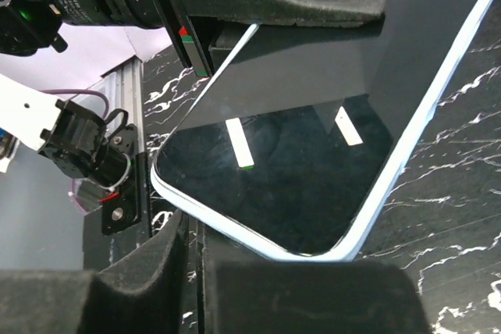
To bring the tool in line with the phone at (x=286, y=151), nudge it right.
